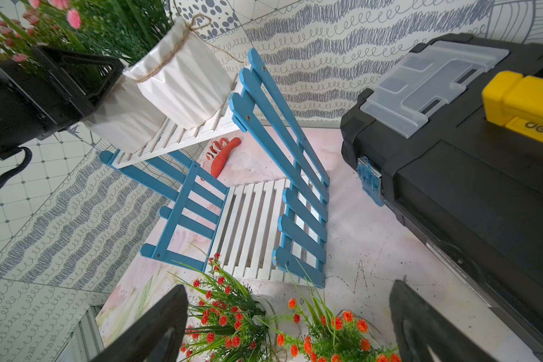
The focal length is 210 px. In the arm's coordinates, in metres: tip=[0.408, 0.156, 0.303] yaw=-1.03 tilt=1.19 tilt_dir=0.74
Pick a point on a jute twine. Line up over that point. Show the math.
Jute twine: at (190, 28)
Going straight down, the gripper lands at: (351, 326)
Gap right in the picture: about -0.085 m
Gap up in the picture: about 0.234 m
Picture right, in the arm's axes = (cos(yaw), sin(yaw)) = (cos(-1.03), sin(-1.03)) = (0.515, -0.857)
Picture up, in the arm's axes = (-sin(yaw), cos(yaw)) = (0.857, 0.515)
Move = gap right * picture right + gap up * picture up = -0.085 * (0.515, -0.857) + 0.234 * (0.857, 0.515) = (0.157, 0.193) m
Goal = tip + move = (0.408, 0.156) + (0.157, 0.193) = (0.565, 0.349) m
Distance to move = sqrt(0.157^2 + 0.193^2) = 0.249 m
Already lined up (within 0.02 m)? 0.249 >= 0.02, so no
